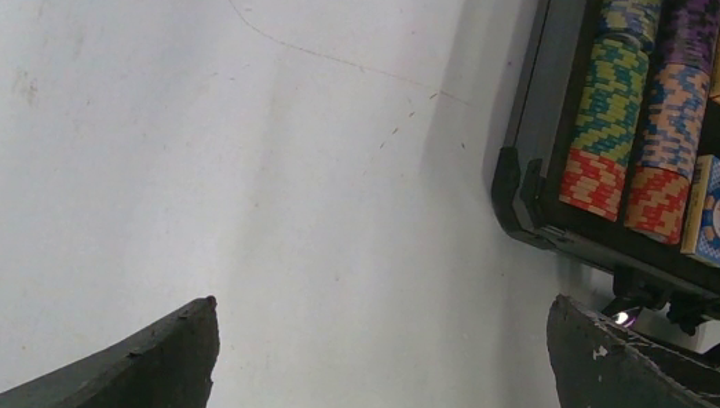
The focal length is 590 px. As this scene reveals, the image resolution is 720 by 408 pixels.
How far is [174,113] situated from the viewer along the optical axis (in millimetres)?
289

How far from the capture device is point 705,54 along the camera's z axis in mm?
357

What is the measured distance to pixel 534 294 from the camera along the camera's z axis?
1.226 ft

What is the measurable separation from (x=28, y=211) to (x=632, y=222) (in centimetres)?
31.1

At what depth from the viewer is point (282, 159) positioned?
31.0cm

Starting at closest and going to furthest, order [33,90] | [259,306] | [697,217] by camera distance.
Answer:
[33,90] → [259,306] → [697,217]

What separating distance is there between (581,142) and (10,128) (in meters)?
0.279

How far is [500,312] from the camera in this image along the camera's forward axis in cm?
36.2

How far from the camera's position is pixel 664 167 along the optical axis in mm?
338

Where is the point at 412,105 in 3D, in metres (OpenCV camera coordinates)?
(0.031, -0.056, 0.345)

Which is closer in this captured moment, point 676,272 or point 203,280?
point 203,280

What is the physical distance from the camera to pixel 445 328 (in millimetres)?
344

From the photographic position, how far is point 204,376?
13.7 centimetres

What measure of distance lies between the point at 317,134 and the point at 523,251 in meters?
0.153

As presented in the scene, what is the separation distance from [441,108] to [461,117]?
0.050 feet

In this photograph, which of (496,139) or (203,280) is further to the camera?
(496,139)

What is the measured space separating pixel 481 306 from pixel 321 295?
0.342 ft

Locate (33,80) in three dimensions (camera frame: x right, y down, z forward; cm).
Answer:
(-14.2, -5.3, 26.6)

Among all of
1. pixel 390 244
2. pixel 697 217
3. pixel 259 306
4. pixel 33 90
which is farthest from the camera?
pixel 697 217

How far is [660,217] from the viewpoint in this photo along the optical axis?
33.1 centimetres

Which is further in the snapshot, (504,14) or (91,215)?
(504,14)

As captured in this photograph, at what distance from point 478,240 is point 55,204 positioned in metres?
0.226

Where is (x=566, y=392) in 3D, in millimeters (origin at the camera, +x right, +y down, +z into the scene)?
(47, 42, 129)
